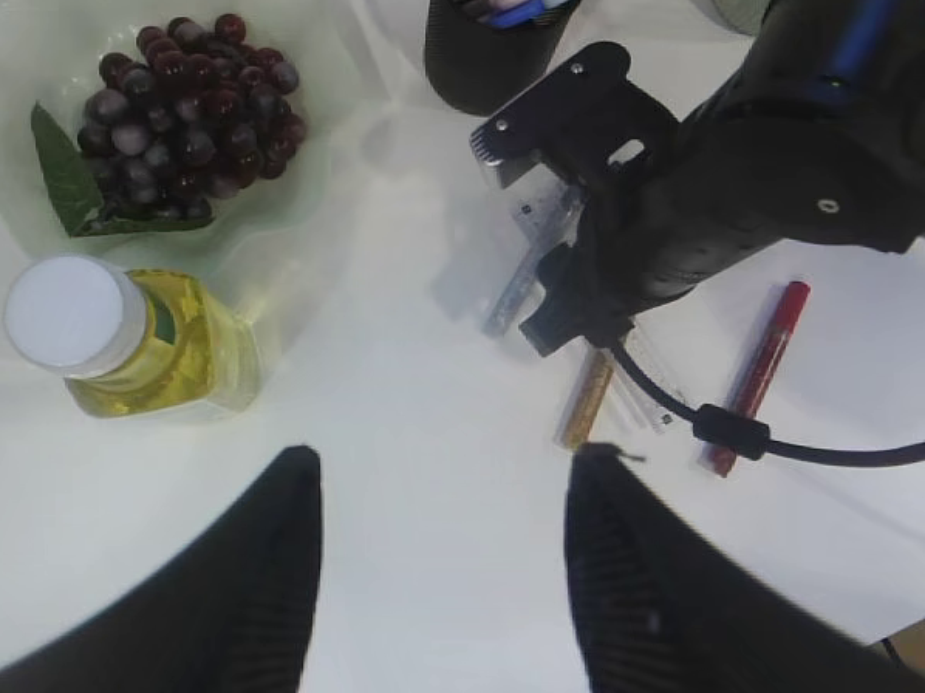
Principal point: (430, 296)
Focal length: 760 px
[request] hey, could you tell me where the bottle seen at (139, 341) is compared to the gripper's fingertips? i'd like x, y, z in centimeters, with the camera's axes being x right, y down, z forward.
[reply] (-10.5, -1.6, 14.8)
